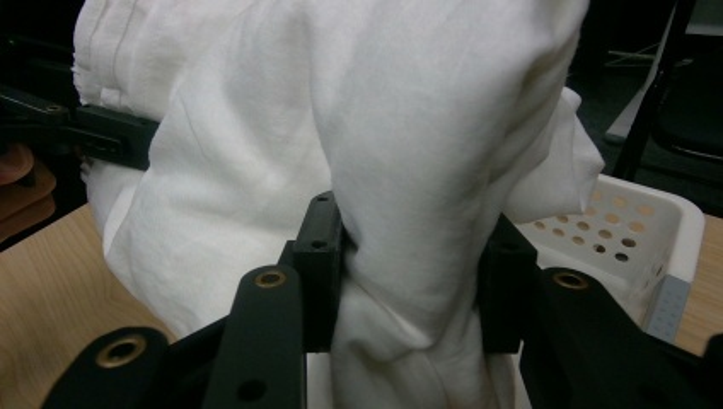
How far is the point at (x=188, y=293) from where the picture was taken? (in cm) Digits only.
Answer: 11.7
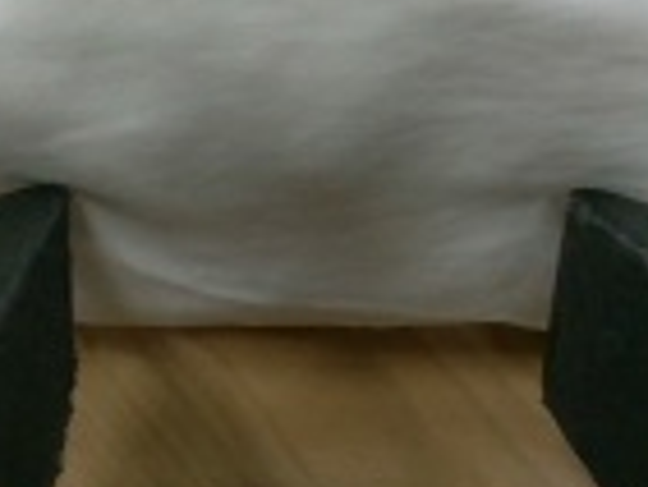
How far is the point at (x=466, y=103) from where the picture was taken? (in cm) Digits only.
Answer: 10.2
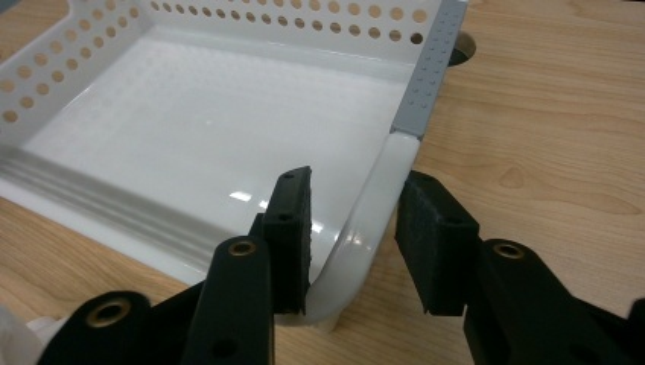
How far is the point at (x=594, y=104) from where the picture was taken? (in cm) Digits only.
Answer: 20.3
